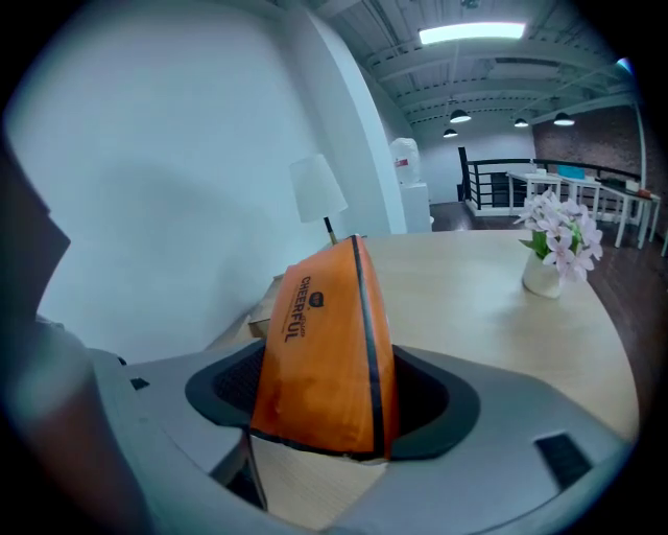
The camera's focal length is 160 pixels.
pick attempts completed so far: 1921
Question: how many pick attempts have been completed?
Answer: 1921 pick attempts

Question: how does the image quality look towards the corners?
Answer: the corners are black and the view is warped, like it was shot through a fisheye lens.

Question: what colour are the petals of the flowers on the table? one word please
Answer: pink

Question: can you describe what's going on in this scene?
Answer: a grey gripper is around an orange package with dark edges at a light wooden table. a lamp with a white shade and a white vase of flowers are also on the table. behind it there's a large room with white tables, a dark railing and hanging ceiling lights.

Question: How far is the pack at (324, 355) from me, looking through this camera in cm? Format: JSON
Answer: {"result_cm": 8.5}

